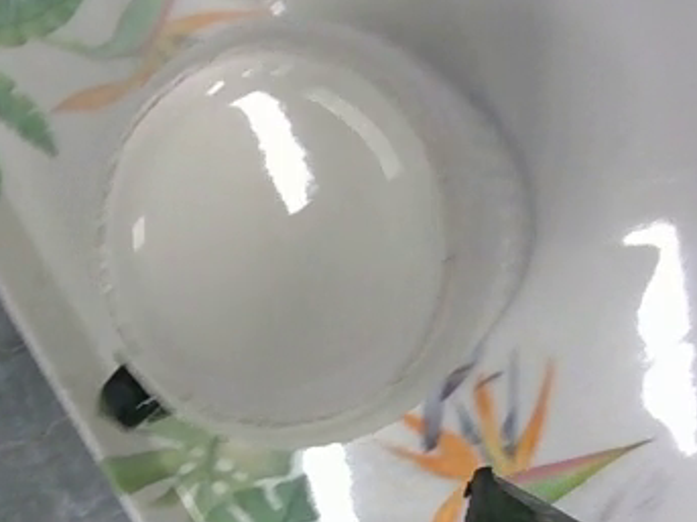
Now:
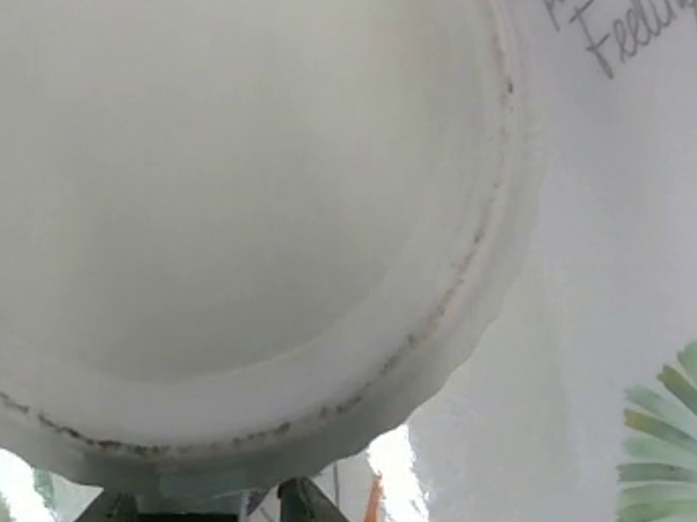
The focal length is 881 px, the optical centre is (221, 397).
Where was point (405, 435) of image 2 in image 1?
[574, 350]
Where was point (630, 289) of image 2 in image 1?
out of view
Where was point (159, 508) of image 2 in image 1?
moved
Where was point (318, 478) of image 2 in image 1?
[498, 377]
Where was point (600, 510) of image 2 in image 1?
out of view
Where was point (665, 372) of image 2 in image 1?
out of view
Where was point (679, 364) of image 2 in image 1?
out of view
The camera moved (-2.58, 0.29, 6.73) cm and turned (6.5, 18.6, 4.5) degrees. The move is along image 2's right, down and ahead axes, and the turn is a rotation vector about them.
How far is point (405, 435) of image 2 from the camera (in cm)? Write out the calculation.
In image 1: (574, 350)
Lens distortion: small
Corrected for the turn = (574, 350) rotated by (-6.5, -18.6, -4.5) degrees = (270, 436)
Disparity in x = 270 - 405 = -135 px
Pixels from centre = 270 - 221 = 49 px
Depth = (focal length · move right - pixels from centre · move ahead) / disparity = (881 · (-2.58) - 49 · 6.73) / (-135) = (-2272.98 - 329.77) / (-135) = -2602.75 / (-135) = 19.3 cm
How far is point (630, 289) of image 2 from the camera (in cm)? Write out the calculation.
In image 1: out of view, so can't triangulate
Depth by eye ≈ 19.2 cm
